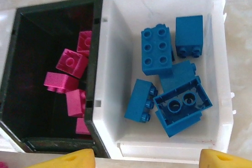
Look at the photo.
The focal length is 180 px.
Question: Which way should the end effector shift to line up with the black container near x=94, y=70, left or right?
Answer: left

